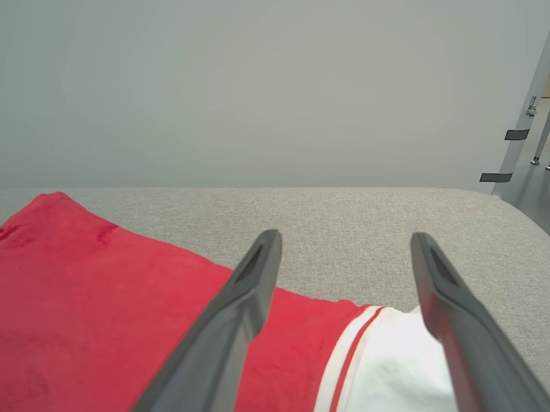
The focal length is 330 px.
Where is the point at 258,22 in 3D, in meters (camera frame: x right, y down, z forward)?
(-0.025, -0.283, 0.514)

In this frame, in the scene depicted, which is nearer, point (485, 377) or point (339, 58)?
point (485, 377)

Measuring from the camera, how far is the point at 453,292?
0.240 feet

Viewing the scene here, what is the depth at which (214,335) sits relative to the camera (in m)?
0.070

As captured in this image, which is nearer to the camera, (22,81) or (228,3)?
(228,3)

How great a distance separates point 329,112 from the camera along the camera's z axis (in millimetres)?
574

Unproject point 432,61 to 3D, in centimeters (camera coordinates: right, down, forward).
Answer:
(26.0, -24.2, 50.3)

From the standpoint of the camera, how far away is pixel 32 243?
295 millimetres

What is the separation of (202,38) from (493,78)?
48.7 cm

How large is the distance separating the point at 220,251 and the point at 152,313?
0.088 m

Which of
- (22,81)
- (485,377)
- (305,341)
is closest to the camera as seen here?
(485,377)

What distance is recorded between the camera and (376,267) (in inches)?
11.30

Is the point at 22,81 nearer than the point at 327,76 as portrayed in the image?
No

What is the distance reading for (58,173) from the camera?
2.334ft

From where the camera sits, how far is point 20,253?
0.285m

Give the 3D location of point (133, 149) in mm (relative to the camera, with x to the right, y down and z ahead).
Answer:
(-259, -105, 662)

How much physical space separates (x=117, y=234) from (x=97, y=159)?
0.427m

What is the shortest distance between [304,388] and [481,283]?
191mm

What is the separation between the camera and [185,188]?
17.87 inches

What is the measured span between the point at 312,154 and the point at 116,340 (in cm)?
47.0

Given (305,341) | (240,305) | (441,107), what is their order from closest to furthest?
(240,305)
(305,341)
(441,107)

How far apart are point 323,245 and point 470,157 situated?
446 millimetres

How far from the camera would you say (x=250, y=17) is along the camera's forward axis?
511 mm
